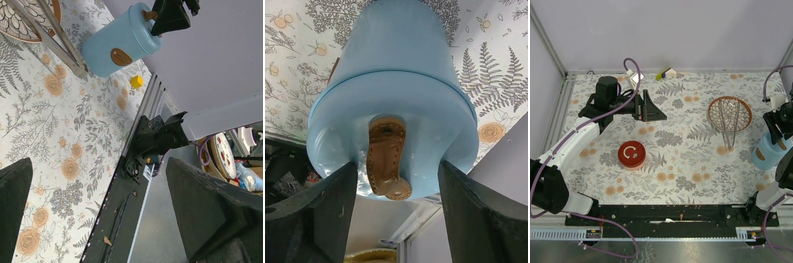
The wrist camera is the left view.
Lining my fingers up with the blue canister at x=116, y=41 takes a sideways move of 3 centimeters to the right.
For the fingertips to be even with the blue canister at x=116, y=41, the arm must advance 39 centimeters.
